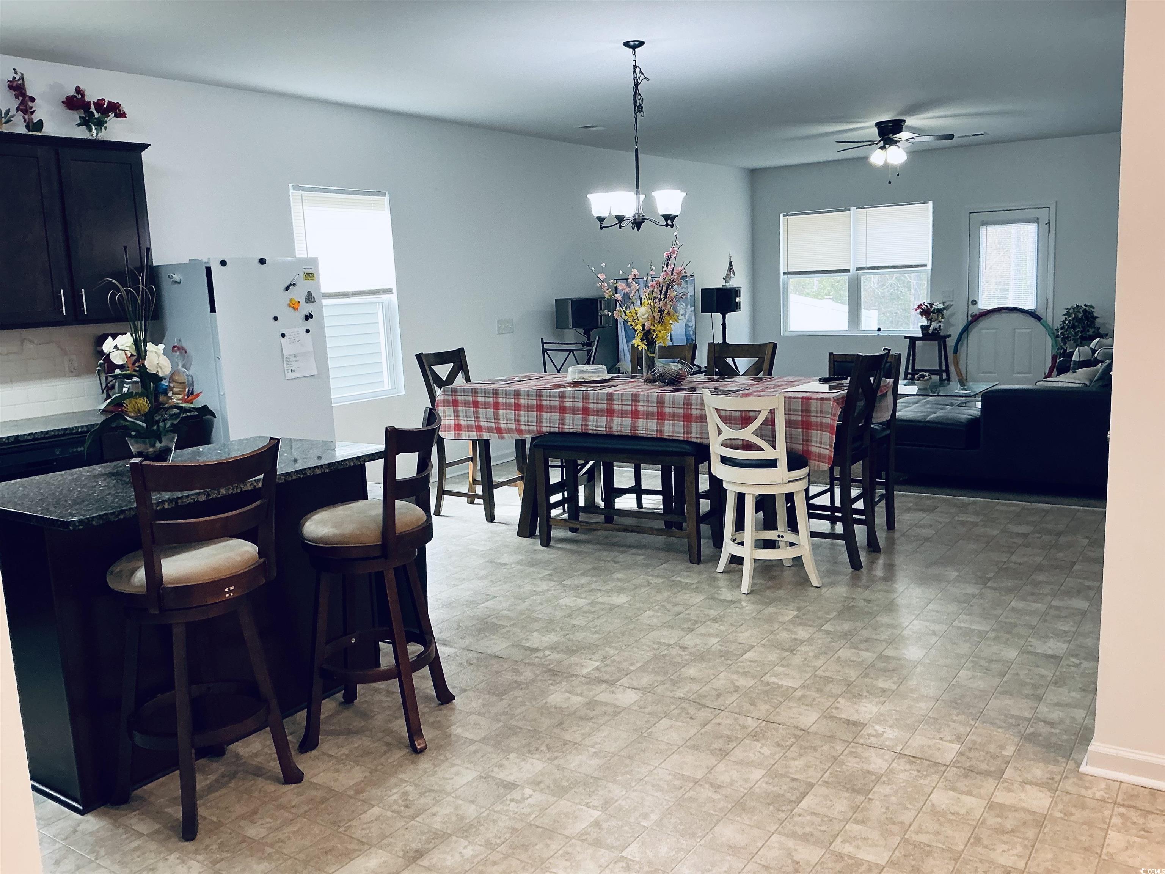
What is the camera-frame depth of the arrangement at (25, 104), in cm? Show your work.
Edges: (13, 69), (35, 132)
True size across the line of sight ≈ 33.4 cm
Size in pixels = sqrt((35 - 13)^2 + (132 - 69)^2) = 67 px
Focal length ≈ 940 px
Distance from the camera = focal length * true size / size in pixels = 940 * 33.4 / 67 = 468.6 cm
